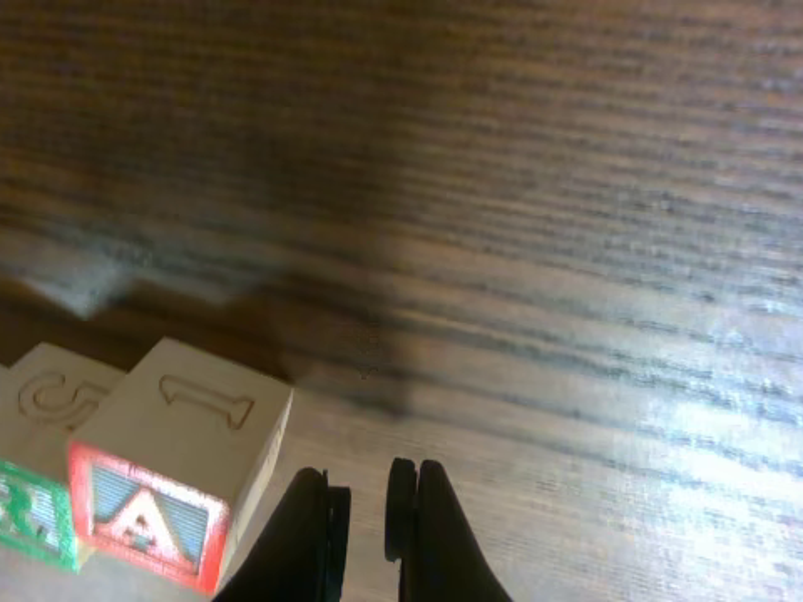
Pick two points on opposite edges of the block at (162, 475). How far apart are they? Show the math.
True size ≈ 4.0 cm
Opposite edges: (127, 559), (213, 356)
Size in the image = √((213 − 127)² + (559 − 356)²) = 220 px
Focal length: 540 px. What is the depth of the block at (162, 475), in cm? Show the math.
Depth = focal length × true size / size in the image = 540 × 4.0 / 220 = 9.8 cm
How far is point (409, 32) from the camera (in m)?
0.07
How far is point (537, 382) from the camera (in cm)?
9.5
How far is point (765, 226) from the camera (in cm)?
7.3
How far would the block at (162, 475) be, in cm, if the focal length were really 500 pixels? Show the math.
Depth = focal length × true size / size in the image = 500 × 4.0 / 220 = 9.1 cm
